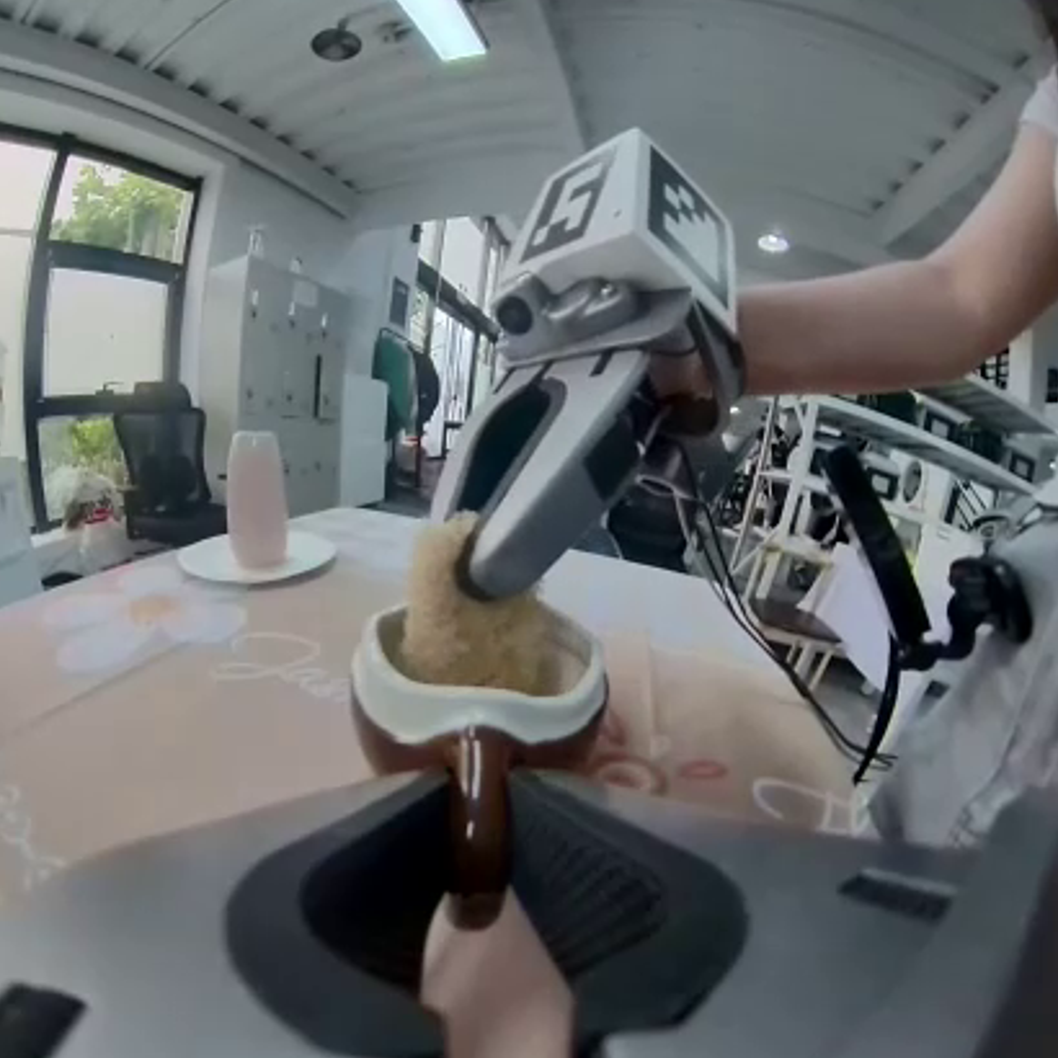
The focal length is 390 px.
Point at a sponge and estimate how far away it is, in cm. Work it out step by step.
Pixel: (460, 643)
Opposite edges: (410, 594), (548, 609)
Span in pixels = √((548 − 410)² + (609 − 594)²) = 139 px
Real span ≈ 5.2 cm
Depth = focal length × real span ÷ span in pixels = 390 × 5.2 ÷ 139 = 14.6 cm
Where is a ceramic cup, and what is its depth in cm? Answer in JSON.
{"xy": [476, 734], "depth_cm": 11.0}
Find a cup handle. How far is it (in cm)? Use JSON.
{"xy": [481, 839], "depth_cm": 9.4}
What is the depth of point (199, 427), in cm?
185.4
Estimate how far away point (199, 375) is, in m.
1.871
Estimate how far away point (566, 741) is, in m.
0.121
